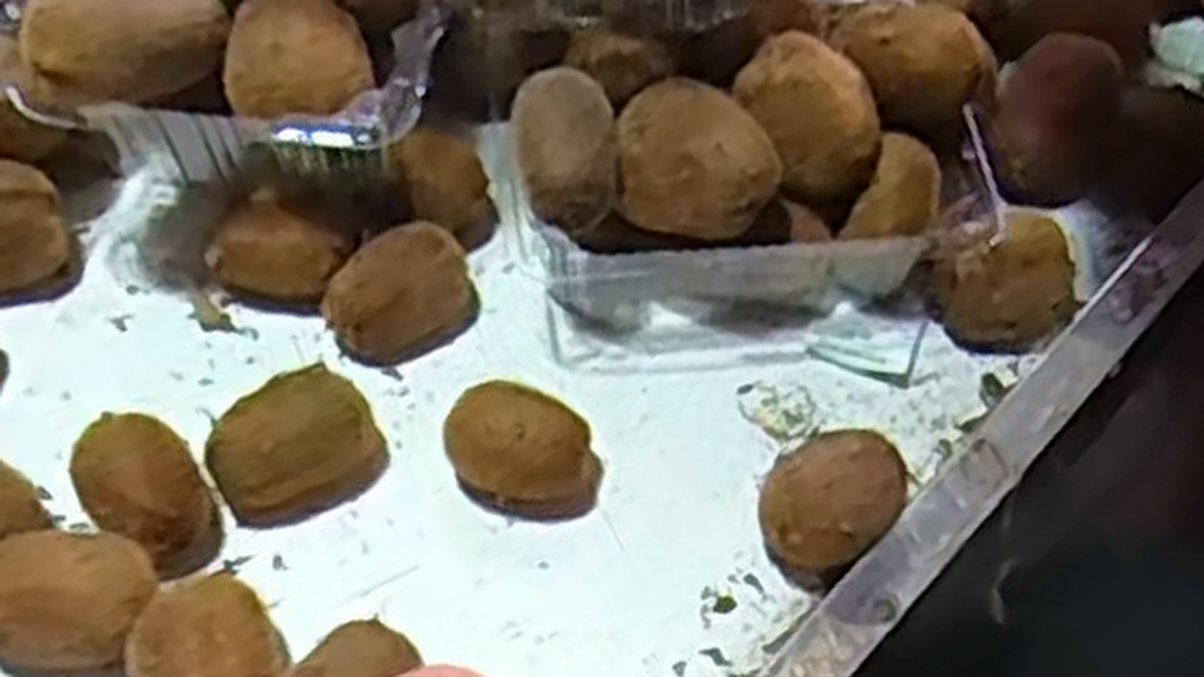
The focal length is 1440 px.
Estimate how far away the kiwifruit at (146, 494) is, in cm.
45.8
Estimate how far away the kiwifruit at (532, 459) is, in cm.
47.4
